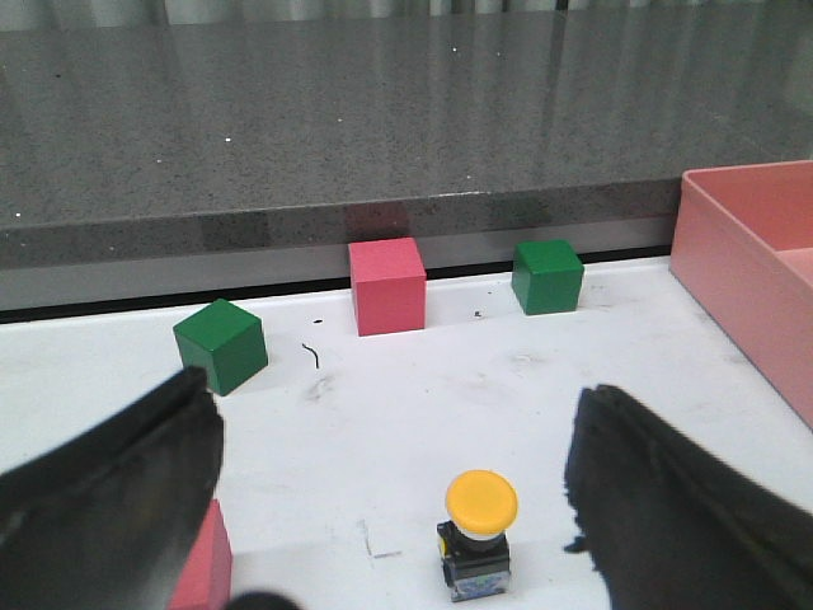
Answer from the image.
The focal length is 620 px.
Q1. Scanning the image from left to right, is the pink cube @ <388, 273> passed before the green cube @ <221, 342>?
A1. no

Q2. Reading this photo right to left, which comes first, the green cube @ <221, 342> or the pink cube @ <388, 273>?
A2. the pink cube

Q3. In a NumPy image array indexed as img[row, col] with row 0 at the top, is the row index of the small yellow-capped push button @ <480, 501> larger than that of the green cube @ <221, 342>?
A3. yes

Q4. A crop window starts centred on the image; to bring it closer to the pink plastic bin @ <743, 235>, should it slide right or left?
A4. right

